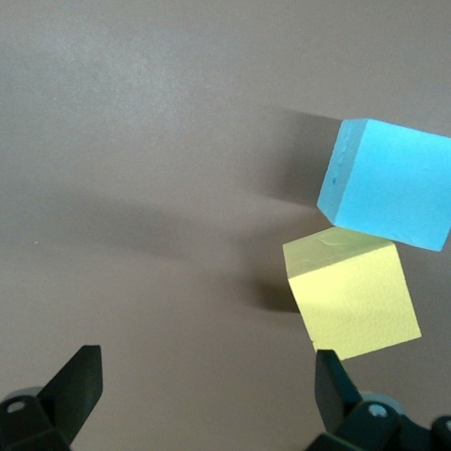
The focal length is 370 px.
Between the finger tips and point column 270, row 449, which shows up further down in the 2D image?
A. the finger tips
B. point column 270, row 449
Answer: B.
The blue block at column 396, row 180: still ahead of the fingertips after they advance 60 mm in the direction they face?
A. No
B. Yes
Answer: A.
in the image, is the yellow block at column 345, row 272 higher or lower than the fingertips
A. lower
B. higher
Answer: B.
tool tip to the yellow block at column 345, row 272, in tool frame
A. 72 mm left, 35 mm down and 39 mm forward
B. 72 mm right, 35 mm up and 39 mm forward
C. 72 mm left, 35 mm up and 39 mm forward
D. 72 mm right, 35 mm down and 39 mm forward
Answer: B.
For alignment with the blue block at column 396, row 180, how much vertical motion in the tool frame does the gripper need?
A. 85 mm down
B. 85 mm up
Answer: B.
